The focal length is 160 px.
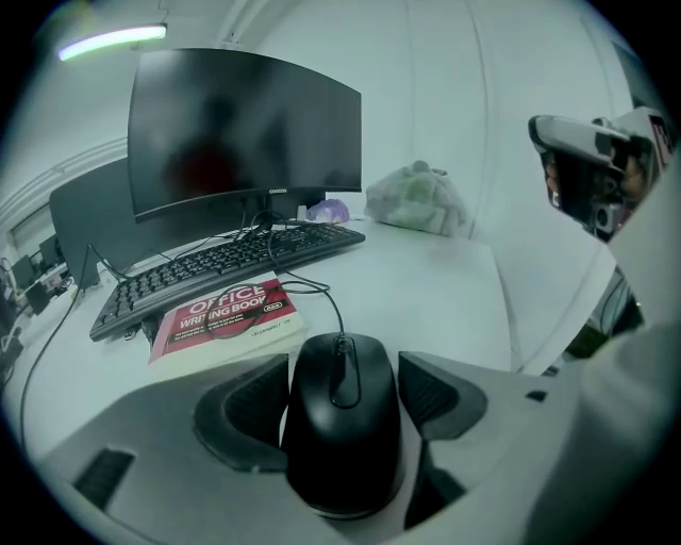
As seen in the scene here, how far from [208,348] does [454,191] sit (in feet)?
2.13

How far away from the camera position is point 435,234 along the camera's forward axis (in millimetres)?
484

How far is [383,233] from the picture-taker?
1.457 ft

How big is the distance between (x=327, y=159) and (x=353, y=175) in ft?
0.40

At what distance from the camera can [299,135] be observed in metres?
0.33

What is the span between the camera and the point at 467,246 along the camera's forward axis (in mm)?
399

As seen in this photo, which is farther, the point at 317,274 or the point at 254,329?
the point at 317,274

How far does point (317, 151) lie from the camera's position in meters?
0.38

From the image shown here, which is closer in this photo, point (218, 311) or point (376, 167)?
point (218, 311)

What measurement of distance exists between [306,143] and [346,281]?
0.39 metres

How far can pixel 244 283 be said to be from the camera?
0.17 m

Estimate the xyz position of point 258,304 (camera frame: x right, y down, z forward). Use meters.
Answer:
(-0.080, 0.031, 0.139)

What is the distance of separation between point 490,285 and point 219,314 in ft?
1.19

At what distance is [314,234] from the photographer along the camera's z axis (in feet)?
0.95

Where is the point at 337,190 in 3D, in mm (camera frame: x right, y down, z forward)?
(-16, -263, 478)

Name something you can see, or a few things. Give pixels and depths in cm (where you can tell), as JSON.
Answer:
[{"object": "red book", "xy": [223, 315], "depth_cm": 12.2}, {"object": "black mouse", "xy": [343, 447]}, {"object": "white counter", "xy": [447, 282], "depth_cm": 21.3}, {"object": "keyboard", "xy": [213, 271], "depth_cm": 16.1}]

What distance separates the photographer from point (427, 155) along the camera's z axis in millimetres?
512

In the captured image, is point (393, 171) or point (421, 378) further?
point (393, 171)
